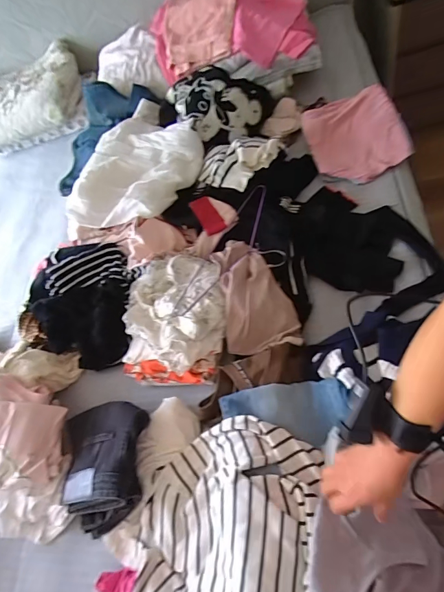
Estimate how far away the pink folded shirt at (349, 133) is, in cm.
94.3
